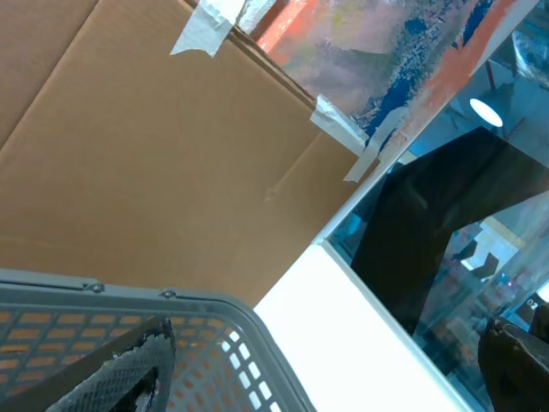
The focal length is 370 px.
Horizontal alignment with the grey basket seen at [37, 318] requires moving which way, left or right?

Left

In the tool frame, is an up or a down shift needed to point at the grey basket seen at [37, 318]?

Down

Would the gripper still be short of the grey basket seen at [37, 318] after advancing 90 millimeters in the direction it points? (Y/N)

Y

